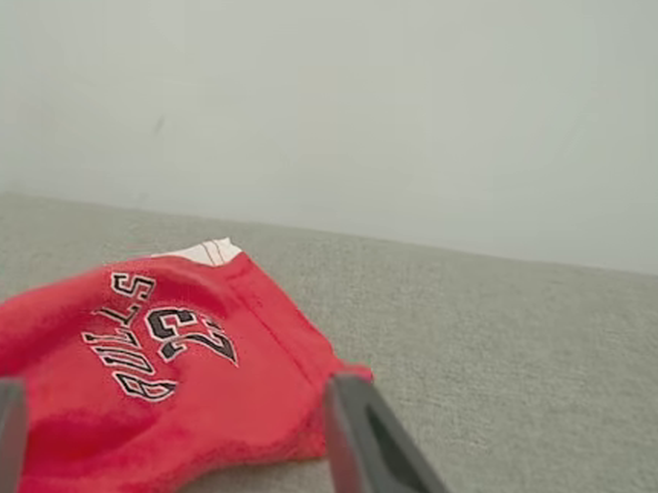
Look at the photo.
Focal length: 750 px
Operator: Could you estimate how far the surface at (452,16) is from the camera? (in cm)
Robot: 53 centimetres
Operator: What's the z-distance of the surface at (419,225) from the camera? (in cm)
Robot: 59 centimetres
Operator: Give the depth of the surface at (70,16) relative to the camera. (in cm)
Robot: 55 centimetres
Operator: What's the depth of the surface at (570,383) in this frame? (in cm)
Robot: 31 centimetres
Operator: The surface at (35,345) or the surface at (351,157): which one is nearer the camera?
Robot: the surface at (35,345)
